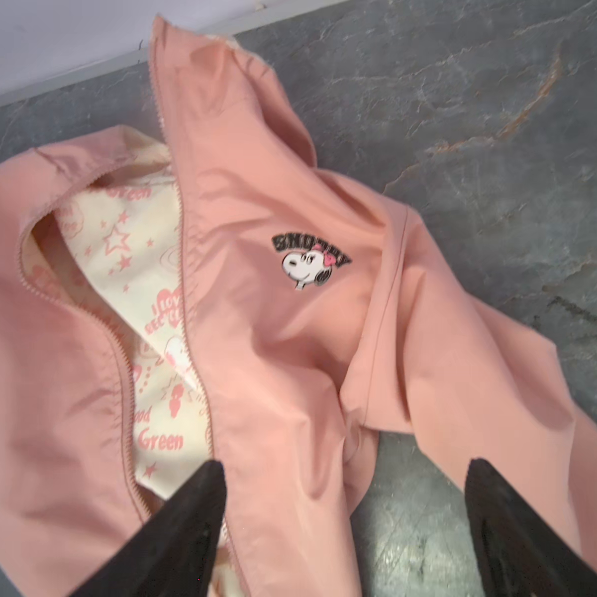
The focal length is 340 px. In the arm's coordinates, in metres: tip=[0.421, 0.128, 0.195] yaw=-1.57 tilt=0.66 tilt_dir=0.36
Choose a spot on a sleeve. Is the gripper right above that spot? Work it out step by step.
Sleeve: at (476, 392)
Where the gripper would land: (393, 399)
Error right in the picture ~ 0.049 m
Error up in the picture ~ 0.008 m
Picture right, in the arm's axes = (cos(yaw), sin(yaw)) = (cos(-1.57), sin(-1.57)) = (0.001, -1.000)
Picture up, in the arm's axes = (-sin(yaw), cos(yaw)) = (1.000, 0.001)
Move = error right * picture right + error up * picture up = 0.049 * (0.001, -1.000) + 0.008 * (1.000, 0.001) = (0.008, -0.049) m
Goal = tip + move = (0.421, 0.128) + (0.008, -0.049) = (0.429, 0.079) m
Length of the move = sqrt(0.008**2 + (-0.049)**2) = 0.050 m
Lined up (within 0.02 m)? 0.050 >= 0.02, so no
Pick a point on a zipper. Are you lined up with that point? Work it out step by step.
Zipper: at (108, 168)
Where the gripper would land: (393, 399)
Error right in the picture ~ -0.244 m
Error up in the picture ~ 0.176 m
Picture right, in the arm's axes = (cos(yaw), sin(yaw)) = (cos(-1.57), sin(-1.57)) = (0.001, -1.000)
Picture up, in the arm's axes = (-sin(yaw), cos(yaw)) = (1.000, 0.001)
Move = error right * picture right + error up * picture up = -0.244 * (0.001, -1.000) + 0.176 * (1.000, 0.001) = (0.176, 0.244) m
Goal = tip + move = (0.421, 0.128) + (0.176, 0.244) = (0.597, 0.372) m
Length of the move = sqrt(0.176**2 + 0.244**2) = 0.301 m
Lined up (within 0.02 m)? 0.301 >= 0.02, so no
